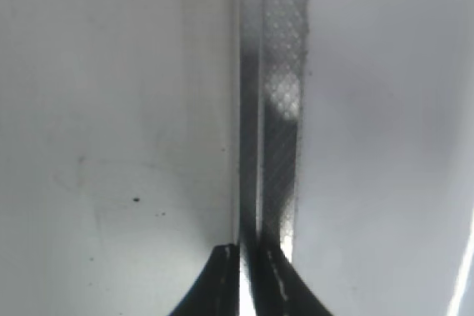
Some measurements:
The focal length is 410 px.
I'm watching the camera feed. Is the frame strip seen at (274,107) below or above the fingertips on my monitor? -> above
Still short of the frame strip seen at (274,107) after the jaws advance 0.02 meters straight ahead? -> no
